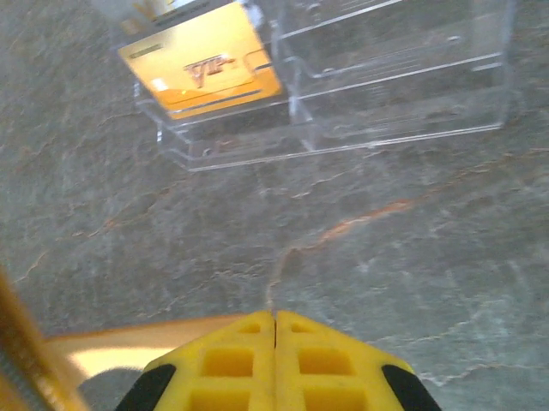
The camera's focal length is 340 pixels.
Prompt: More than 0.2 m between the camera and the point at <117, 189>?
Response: yes

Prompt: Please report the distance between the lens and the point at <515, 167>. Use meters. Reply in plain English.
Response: About 0.156 m.

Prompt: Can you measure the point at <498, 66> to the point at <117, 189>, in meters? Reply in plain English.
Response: Around 0.280 m, point to point.

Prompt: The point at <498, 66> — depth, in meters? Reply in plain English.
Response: Roughly 0.167 m.

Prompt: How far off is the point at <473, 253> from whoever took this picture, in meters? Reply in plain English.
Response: It's about 0.158 m away.

